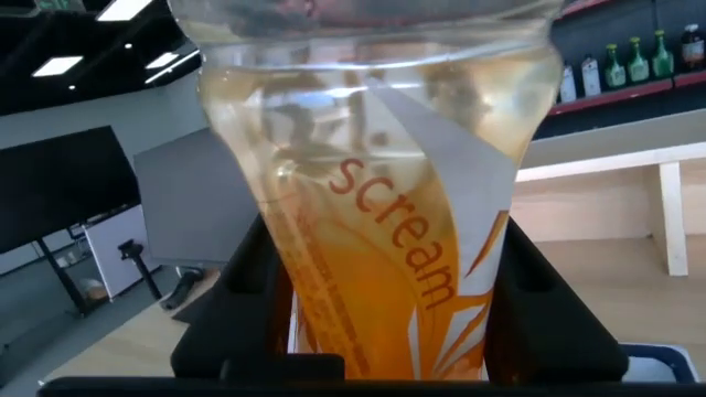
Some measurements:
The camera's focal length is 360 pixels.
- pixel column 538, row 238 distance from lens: 62 cm
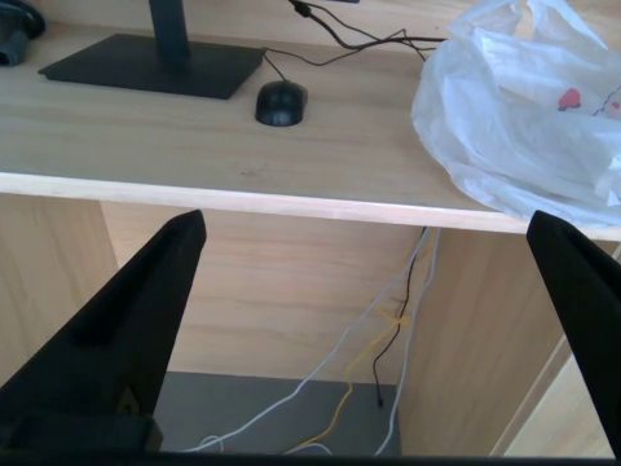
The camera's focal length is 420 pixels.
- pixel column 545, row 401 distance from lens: 49 cm
